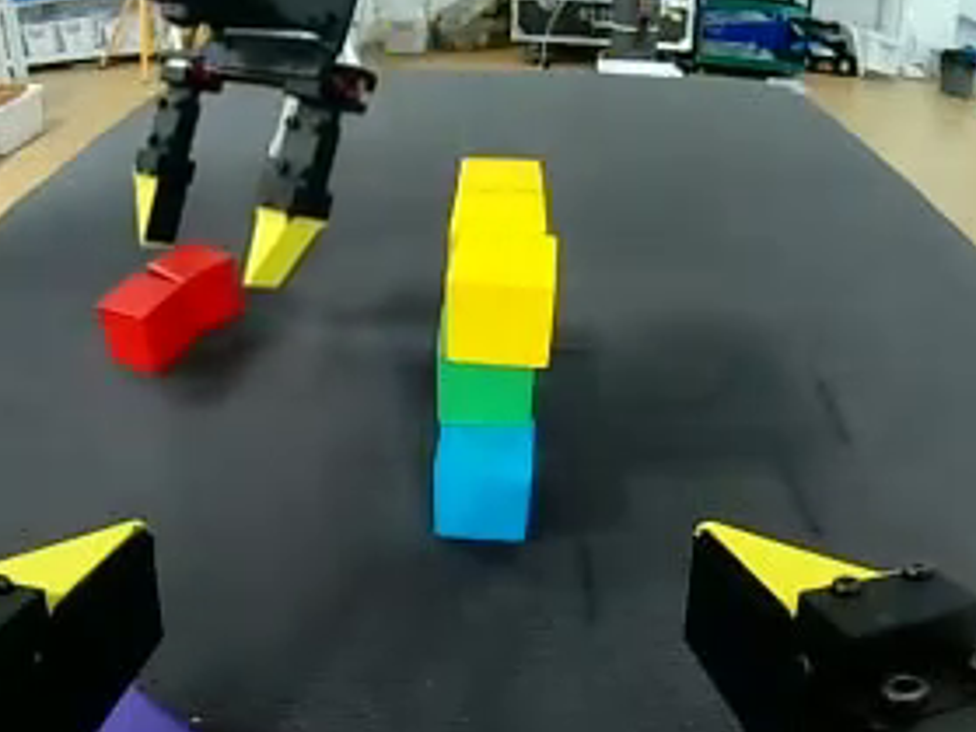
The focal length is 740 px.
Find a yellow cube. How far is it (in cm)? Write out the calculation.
Location: (501, 285)
Opposite edges: (497, 361), (503, 232)
Span in pixels = √((503 - 497)² + (361 - 232)²) = 129 px
Actual span ≈ 3.8 cm
Depth = focal length · actual span / span in pixels = 740 · 3.8 / 129 = 21.8 cm
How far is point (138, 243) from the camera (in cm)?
42.4
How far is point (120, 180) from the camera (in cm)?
51.7
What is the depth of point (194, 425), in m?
0.282
